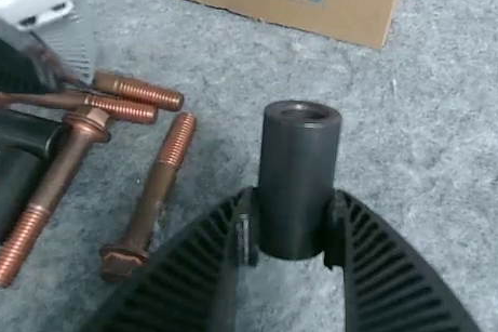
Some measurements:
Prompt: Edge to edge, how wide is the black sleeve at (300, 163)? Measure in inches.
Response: ~0.7 inches

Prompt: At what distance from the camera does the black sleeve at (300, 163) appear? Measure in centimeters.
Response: ~10.5 centimeters

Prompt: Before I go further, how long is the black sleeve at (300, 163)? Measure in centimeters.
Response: ~3.8 centimeters

